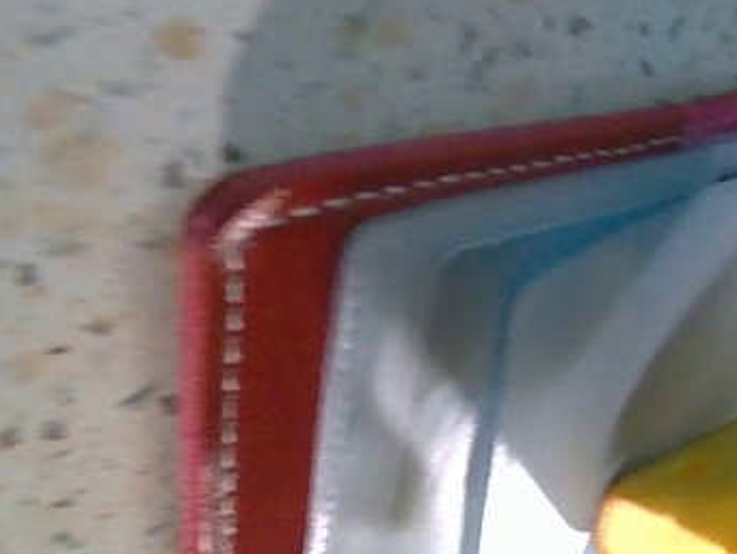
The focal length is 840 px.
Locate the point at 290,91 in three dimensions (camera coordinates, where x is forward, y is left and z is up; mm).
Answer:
(67, 6, 14)

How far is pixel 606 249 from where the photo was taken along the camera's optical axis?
0.304 feet

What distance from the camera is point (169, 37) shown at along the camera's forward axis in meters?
0.059

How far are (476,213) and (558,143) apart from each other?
0.012 meters

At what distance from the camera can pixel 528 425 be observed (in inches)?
3.93

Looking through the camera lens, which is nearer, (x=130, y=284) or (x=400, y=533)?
(x=130, y=284)

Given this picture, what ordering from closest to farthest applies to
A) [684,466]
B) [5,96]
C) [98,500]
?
[5,96], [98,500], [684,466]

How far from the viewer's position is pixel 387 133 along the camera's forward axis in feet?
0.243

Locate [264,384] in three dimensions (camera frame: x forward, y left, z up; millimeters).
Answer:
(73, 9, -9)

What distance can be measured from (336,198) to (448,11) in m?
0.018

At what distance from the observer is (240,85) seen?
64 mm

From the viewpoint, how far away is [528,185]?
0.267ft

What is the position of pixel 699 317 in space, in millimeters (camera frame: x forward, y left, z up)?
(112, -46, -5)

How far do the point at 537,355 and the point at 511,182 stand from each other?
0.024 metres

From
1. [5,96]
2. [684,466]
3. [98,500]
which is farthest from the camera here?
[684,466]

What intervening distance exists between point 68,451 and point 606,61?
63mm

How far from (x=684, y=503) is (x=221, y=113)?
0.088 meters

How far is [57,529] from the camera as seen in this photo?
75 mm

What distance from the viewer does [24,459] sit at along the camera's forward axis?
6.9 centimetres

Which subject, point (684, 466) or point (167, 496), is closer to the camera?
point (167, 496)

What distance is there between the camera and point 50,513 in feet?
0.241

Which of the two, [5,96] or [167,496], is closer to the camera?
[5,96]

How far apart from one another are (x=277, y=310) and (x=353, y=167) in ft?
0.043
